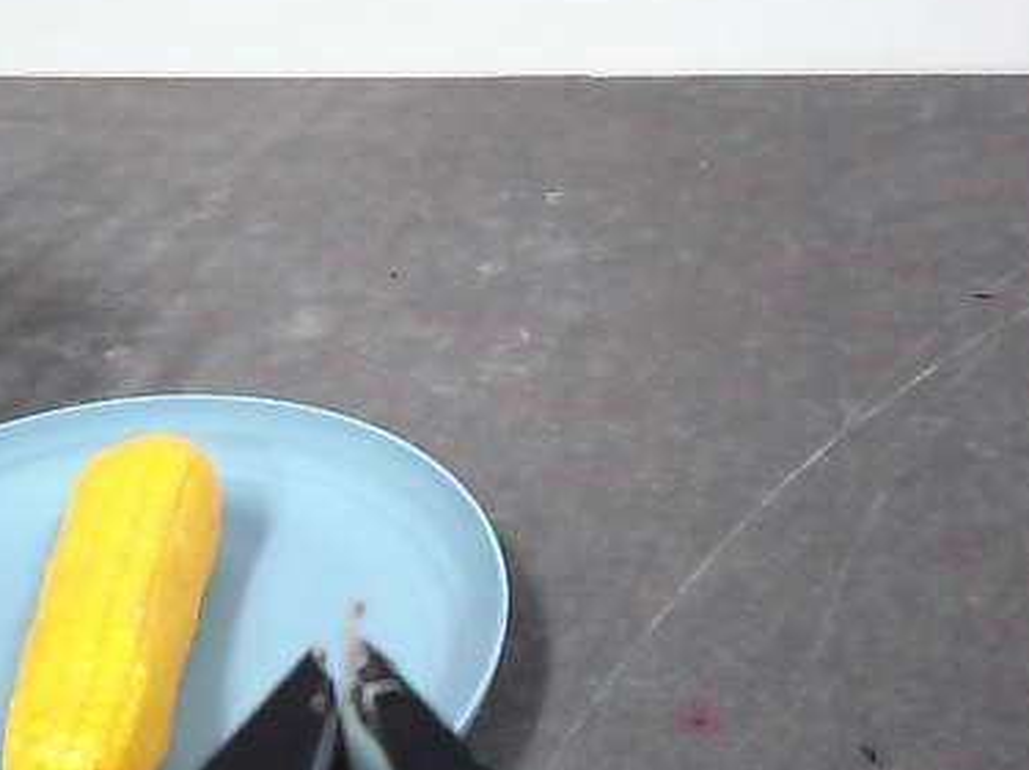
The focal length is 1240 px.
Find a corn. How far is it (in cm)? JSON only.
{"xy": [122, 587], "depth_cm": 29.1}
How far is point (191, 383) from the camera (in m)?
0.454
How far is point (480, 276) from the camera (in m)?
0.512
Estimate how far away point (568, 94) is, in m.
0.712
